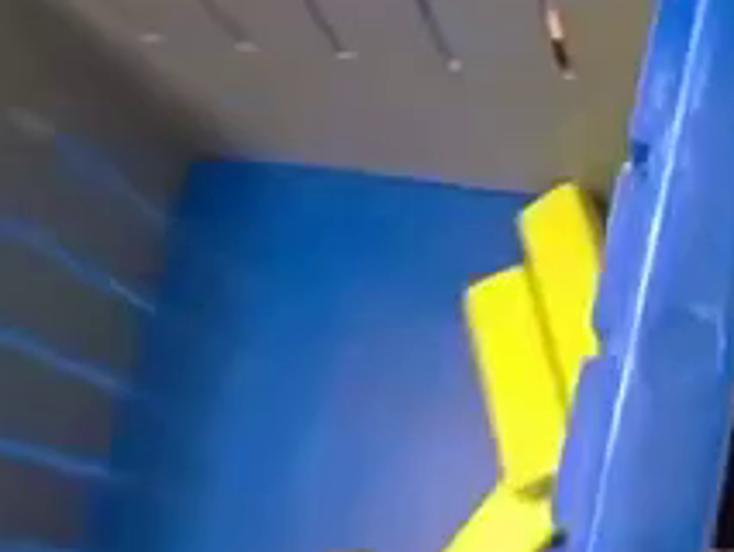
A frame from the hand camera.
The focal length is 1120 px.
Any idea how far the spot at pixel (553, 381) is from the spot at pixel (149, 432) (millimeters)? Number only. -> 144
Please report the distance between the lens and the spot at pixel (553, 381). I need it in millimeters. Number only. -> 325
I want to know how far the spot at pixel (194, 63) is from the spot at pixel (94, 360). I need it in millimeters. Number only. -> 103
